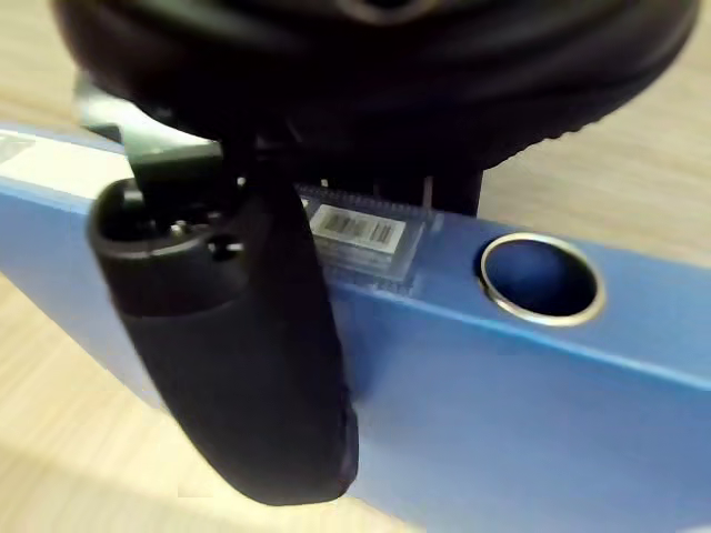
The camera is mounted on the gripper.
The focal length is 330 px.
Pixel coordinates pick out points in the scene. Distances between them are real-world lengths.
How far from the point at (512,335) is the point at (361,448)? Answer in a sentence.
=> distance from the point at (361,448) to the point at (512,335) is roughly 0.083 meters
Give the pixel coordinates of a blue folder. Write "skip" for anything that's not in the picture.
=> (522,411)
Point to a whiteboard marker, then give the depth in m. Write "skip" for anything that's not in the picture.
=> skip
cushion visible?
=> No.
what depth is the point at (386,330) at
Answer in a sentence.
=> The range from the camera to the point at (386,330) is 0.069 meters.
